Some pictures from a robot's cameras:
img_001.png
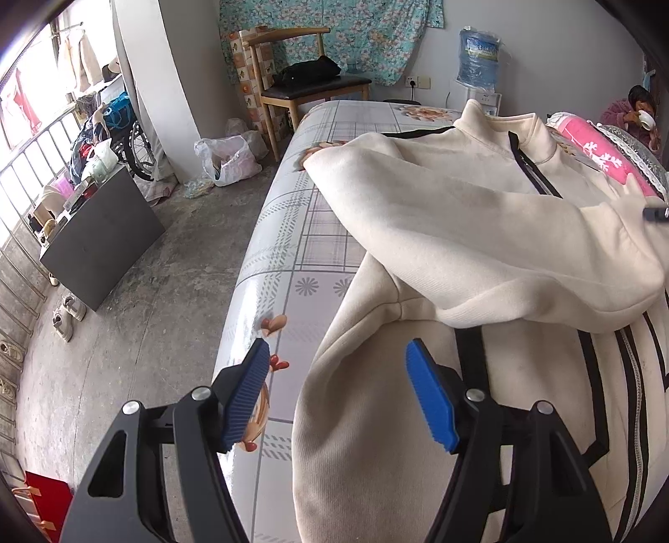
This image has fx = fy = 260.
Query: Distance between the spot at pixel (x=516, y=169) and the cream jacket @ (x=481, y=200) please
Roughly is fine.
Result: 13 centimetres
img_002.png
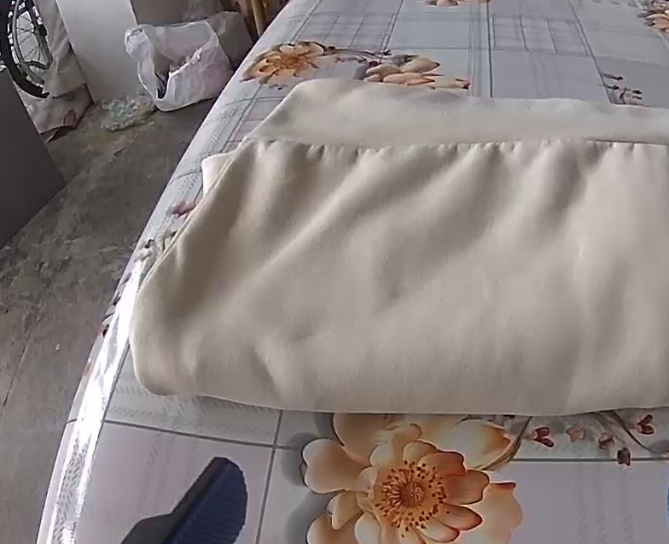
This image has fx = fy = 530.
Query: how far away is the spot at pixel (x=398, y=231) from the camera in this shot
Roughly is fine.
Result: 26 centimetres
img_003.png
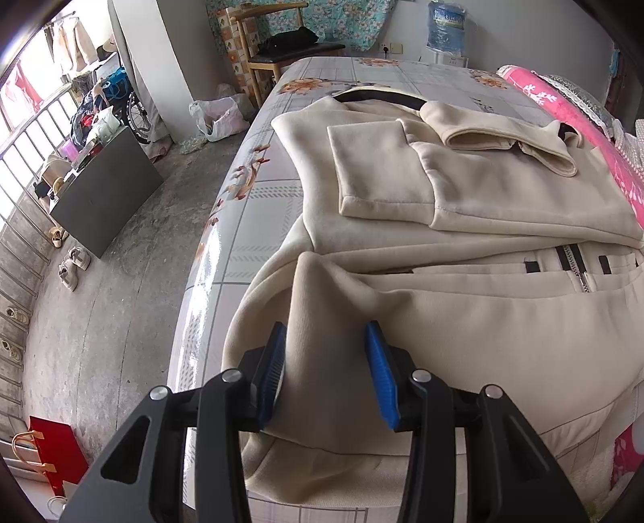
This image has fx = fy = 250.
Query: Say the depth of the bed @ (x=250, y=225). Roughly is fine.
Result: 17 centimetres
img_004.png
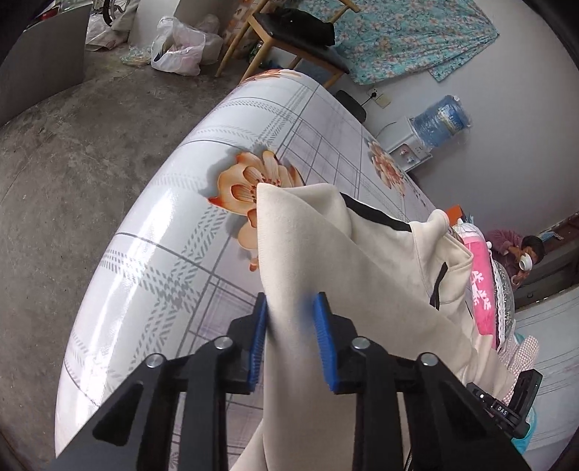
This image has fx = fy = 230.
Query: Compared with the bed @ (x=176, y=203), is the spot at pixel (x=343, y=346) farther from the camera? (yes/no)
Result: No
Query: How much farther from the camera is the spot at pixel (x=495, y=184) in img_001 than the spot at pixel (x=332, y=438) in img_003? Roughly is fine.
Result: 11 centimetres
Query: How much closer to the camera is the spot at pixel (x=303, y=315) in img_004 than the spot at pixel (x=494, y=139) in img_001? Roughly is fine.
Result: 13 centimetres
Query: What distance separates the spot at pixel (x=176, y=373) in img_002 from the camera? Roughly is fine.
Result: 23 centimetres
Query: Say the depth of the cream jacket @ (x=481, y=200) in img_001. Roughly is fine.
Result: 17 centimetres
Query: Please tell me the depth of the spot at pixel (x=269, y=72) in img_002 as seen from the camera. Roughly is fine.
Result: 47 centimetres
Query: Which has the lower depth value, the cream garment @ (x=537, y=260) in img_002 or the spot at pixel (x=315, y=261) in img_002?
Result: The cream garment @ (x=537, y=260) in img_002
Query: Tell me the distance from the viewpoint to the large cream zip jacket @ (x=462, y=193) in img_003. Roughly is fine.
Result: 15 centimetres
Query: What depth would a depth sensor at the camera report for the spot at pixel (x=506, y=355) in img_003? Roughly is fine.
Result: 10 centimetres
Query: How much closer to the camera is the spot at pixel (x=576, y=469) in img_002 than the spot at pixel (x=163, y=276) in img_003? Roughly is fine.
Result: 55 centimetres
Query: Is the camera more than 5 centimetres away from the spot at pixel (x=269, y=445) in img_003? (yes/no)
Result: Yes
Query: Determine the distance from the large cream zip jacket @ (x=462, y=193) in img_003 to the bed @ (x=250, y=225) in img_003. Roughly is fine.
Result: 16 centimetres
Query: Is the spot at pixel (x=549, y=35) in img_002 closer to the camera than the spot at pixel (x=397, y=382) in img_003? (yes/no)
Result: No
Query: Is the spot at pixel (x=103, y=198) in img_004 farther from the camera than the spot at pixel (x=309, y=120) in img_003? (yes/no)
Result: Yes
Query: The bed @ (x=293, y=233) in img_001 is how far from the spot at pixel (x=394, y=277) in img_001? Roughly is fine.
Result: 9 centimetres
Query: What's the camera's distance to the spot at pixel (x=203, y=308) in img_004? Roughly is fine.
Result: 11 centimetres
